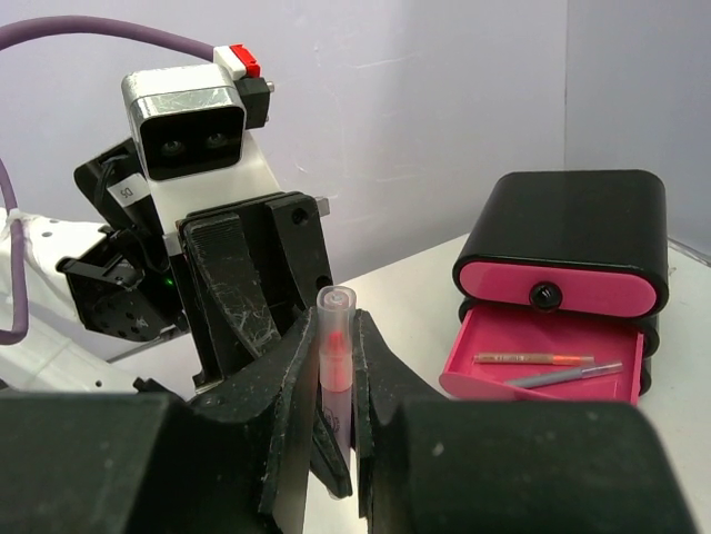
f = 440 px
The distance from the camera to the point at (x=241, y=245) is 18 cm.
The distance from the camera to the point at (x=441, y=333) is 63 cm.
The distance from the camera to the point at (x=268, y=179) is 21 cm.
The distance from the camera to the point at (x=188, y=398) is 65 cm.
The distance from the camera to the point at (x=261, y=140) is 68 cm.
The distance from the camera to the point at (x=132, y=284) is 28 cm.
